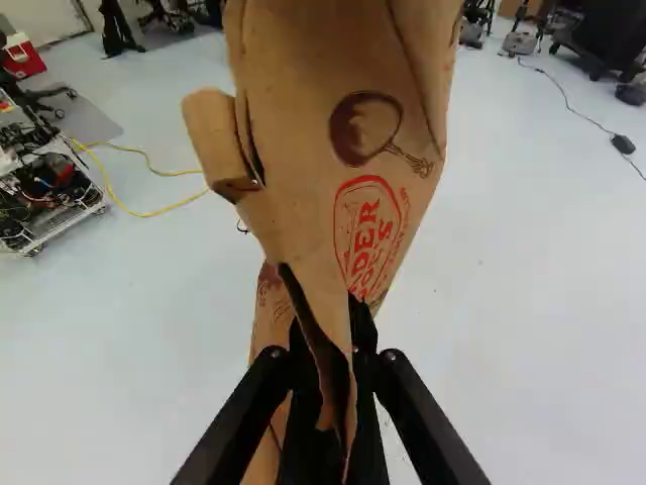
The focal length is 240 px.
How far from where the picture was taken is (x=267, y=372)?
0.117m

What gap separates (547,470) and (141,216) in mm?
2008

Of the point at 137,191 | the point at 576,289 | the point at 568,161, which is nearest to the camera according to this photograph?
the point at 576,289

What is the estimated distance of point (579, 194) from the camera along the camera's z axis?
1456mm

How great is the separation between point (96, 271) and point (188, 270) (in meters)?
0.436

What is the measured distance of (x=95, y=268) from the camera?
1125 mm

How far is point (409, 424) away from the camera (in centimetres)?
10.4

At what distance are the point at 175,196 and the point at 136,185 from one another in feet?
0.941

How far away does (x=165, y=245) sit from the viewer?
1.207 m

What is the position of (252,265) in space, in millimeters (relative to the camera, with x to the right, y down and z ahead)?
(-378, 61, 1145)

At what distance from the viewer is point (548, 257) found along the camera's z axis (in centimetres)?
118.4

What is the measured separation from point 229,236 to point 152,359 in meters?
0.606

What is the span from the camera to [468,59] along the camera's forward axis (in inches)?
107.89

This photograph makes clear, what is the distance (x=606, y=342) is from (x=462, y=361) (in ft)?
2.034

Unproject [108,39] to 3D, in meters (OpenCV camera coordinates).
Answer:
(-2.610, -2.472, 2.676)

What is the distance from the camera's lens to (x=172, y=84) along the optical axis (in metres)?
2.275

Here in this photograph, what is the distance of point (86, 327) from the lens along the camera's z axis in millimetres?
966

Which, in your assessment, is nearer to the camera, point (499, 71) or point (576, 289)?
point (576, 289)

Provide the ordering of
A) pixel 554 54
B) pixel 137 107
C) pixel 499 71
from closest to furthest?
pixel 137 107
pixel 499 71
pixel 554 54

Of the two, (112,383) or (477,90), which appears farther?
(477,90)

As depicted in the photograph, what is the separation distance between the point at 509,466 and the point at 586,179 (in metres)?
1.792

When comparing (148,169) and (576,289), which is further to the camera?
(148,169)

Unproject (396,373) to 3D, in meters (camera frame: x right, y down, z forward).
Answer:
(0.031, 0.059, 0.118)
